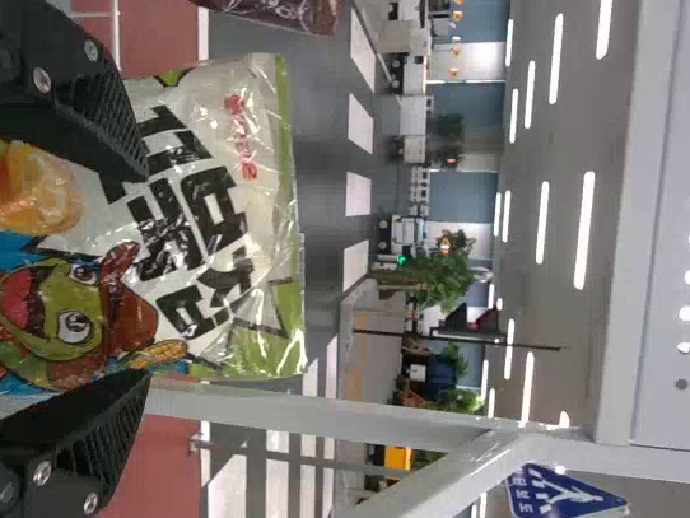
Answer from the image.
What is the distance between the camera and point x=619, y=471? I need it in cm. It's roughly 23.0cm from the lens.
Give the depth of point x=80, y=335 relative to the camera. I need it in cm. 18.7cm.
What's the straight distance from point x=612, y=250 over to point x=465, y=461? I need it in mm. It's about 111mm.
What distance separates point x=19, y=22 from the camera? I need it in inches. The camera is 4.2in from point x=19, y=22.
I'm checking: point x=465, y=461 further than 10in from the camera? no
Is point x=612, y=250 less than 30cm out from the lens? yes
